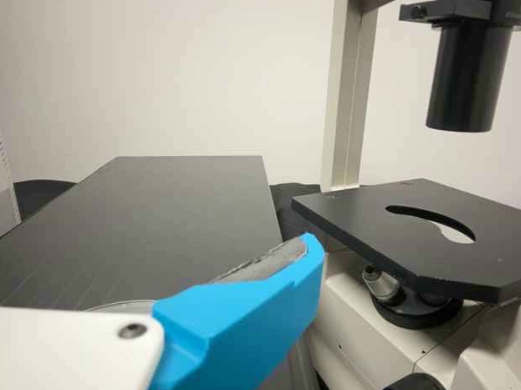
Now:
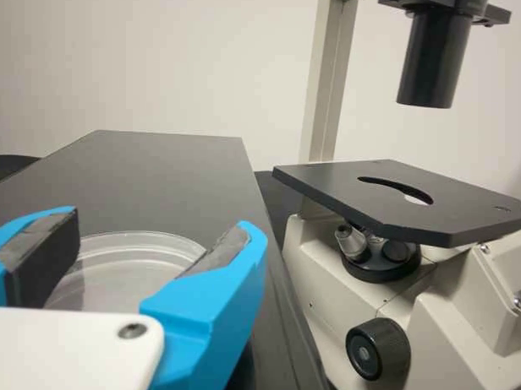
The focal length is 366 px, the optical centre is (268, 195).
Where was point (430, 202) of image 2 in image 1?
[472, 238]
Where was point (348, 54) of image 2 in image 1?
[369, 69]
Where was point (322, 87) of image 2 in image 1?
[343, 107]
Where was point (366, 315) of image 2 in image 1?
[402, 368]
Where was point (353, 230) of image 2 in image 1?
[383, 273]
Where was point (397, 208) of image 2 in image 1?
[432, 251]
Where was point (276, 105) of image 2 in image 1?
[299, 115]
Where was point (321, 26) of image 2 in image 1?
[339, 42]
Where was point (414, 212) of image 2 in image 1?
[453, 256]
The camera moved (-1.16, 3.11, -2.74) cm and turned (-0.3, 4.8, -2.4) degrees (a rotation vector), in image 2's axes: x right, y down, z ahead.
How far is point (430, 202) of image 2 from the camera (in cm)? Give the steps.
Match in image 1: (472, 238)
Lens distortion: small
Corrected for the turn = (472, 238) rotated by (0.3, -4.8, 2.4) degrees = (432, 242)
Shift in y = 242 - 202 = 40 px
Pixels from centre = 242 - 195 = 47 px
Depth = (focal length · move down - pixels from centre · move ahead) / shift = (366 · 3.11 - 47 · (-2.74)) / 40 = (1138.26 - (-128.78)) / 40 = 1267.04 / 40 = 31.7 cm
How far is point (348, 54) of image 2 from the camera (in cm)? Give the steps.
Match in image 1: (369, 69)
Lens distortion: small
Corrected for the turn = (369, 69) rotated by (0.3, -4.8, 2.4) degrees = (342, 73)
Shift in y = 73 - 54 = 19 px
Pixels from centre = 73 - 195 = -122 px
Depth = (focal length · move down - pixels from centre · move ahead) / shift = (366 · 3.11 - (-122) · (-2.74)) / 19 = (1138.26 - 334.28) / 19 = 803.98 / 19 = 42.3 cm
